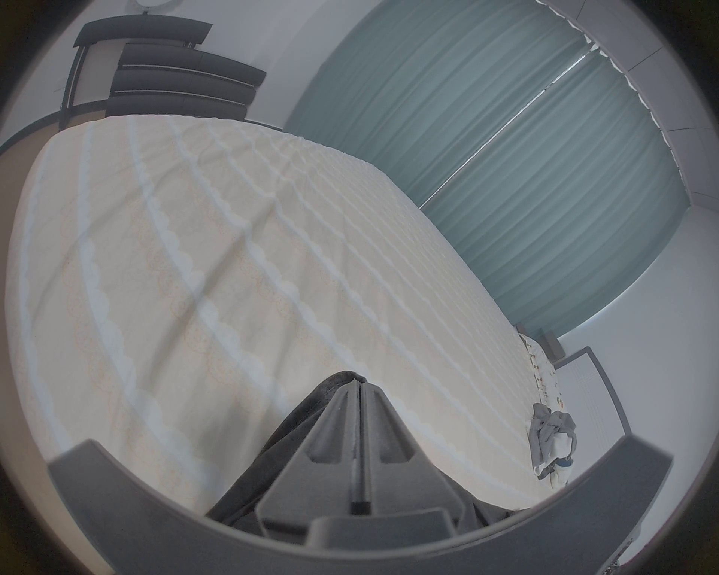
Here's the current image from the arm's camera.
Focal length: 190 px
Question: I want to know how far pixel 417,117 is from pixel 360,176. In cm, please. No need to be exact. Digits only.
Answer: 109

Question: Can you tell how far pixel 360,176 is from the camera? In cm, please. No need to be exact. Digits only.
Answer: 67

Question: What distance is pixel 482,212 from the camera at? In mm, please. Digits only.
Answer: 1239

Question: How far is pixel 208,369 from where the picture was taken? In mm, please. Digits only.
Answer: 107

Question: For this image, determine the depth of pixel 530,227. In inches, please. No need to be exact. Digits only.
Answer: 44

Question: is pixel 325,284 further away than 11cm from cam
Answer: Yes.

